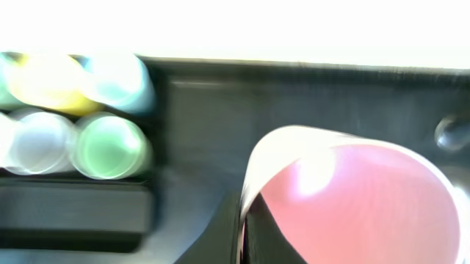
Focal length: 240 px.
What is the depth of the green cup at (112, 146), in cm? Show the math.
Actual span ≈ 7.2 cm
Edges: (107, 179), (118, 117)
Span in pixels = sqrt((118 - 107)^2 + (179 - 117)^2) = 63 px
Distance from the camera = focal length * actual span / span in pixels = 240 * 7.2 / 63 = 27.4 cm
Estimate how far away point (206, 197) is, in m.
0.346
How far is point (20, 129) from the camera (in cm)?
27.8
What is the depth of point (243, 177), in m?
0.354
